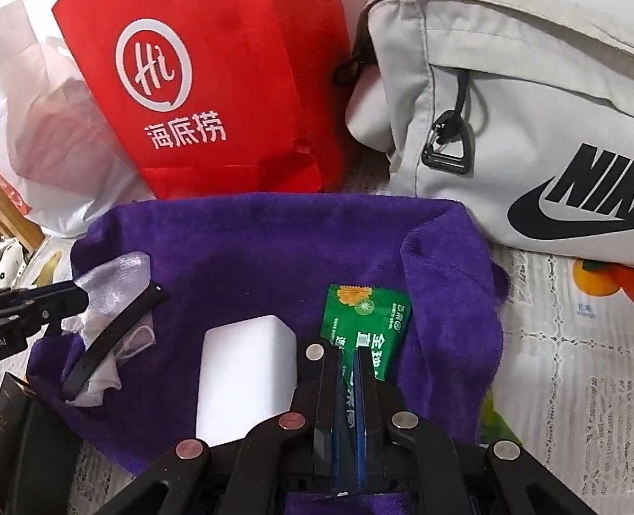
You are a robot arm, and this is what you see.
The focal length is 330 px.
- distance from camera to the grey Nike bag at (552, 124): 5.3in
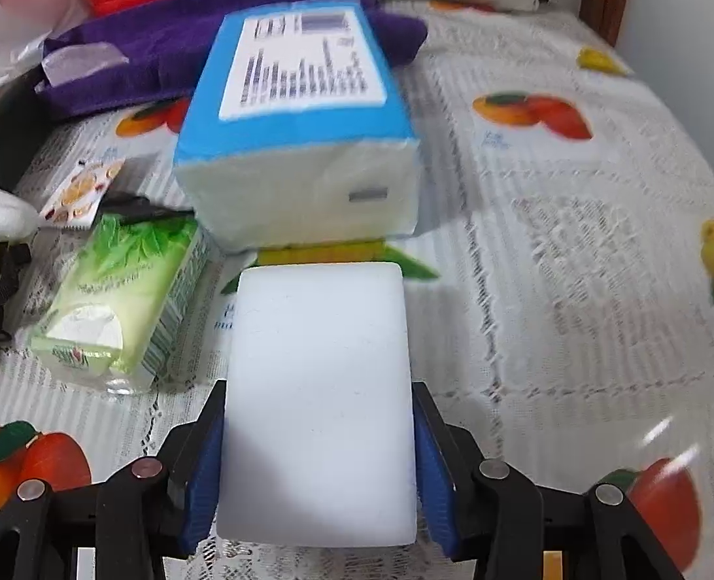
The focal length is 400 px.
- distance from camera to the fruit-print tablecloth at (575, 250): 6.6in
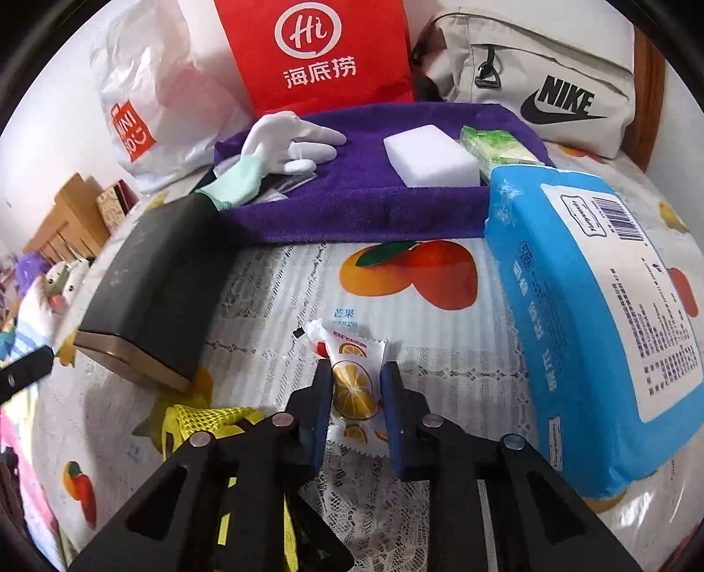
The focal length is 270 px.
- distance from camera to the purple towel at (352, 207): 6.2in
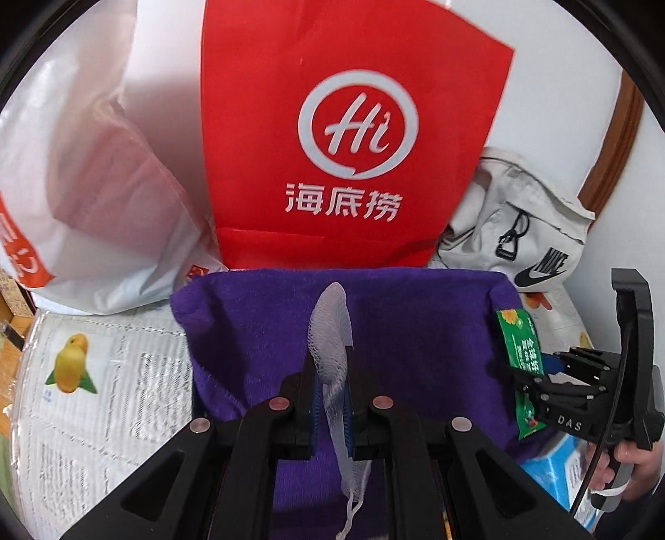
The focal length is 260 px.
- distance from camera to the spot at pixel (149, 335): 7.3in
